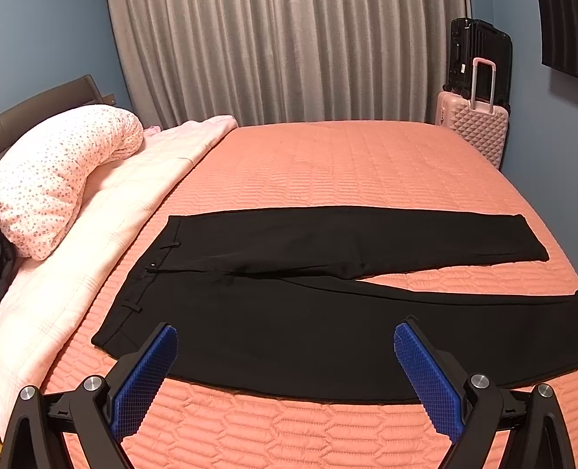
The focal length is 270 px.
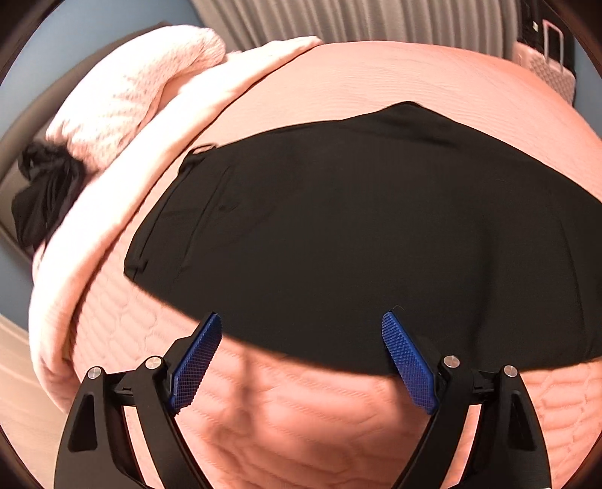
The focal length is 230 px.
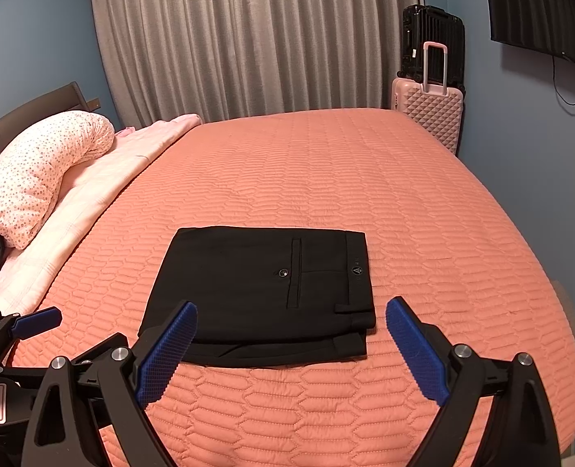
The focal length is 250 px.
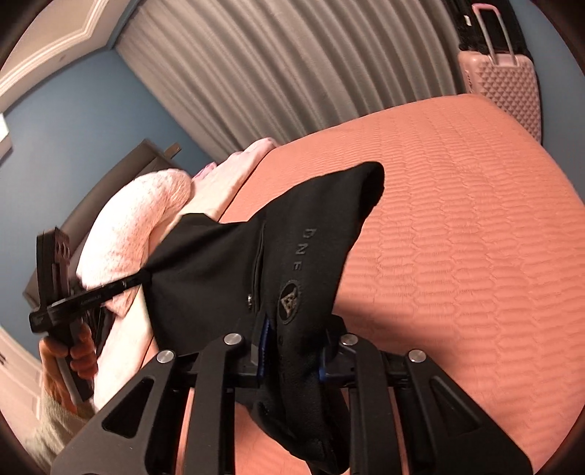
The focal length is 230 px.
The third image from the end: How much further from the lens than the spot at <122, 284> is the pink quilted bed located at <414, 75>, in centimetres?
~11.6 cm
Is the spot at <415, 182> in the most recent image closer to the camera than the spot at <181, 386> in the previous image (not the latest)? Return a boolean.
false
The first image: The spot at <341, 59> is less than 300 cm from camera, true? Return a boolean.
true
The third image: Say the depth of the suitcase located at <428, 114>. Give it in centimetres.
~103.6 cm
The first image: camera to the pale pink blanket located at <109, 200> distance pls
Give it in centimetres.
~67.9 cm
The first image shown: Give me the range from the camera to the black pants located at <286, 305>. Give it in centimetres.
~39.2 cm
